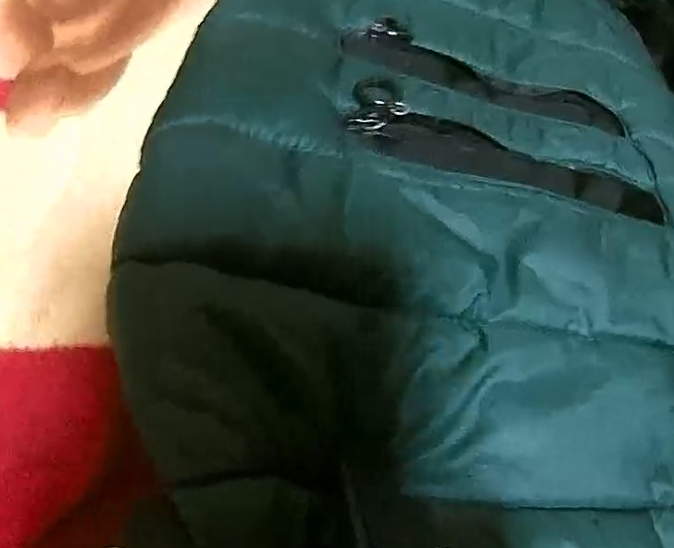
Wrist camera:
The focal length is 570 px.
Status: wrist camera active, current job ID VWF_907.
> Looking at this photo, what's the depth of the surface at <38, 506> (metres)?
0.110 m
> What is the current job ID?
VWF_907
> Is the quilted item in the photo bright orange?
No, it's teal.
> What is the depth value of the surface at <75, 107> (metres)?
0.169 m
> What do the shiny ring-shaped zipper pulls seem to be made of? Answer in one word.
Metal
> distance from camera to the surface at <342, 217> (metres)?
0.133 m
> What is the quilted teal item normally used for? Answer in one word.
Wearing
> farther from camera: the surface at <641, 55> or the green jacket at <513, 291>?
The surface at <641, 55>
